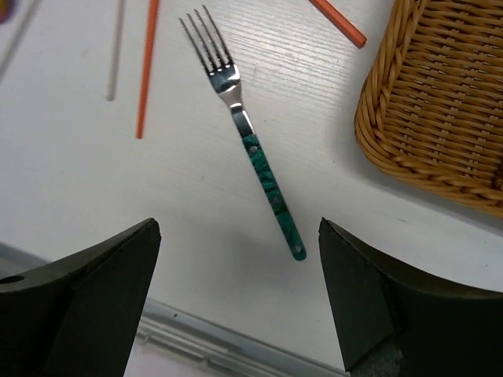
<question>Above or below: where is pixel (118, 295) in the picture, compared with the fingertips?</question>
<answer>below</answer>
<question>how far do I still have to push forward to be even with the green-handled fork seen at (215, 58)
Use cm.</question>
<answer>15.8</answer>
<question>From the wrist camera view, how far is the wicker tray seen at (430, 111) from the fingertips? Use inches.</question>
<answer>7.1</answer>
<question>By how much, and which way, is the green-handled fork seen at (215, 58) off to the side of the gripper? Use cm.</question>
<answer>left: 2.4</answer>
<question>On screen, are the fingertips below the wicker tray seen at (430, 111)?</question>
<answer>yes</answer>
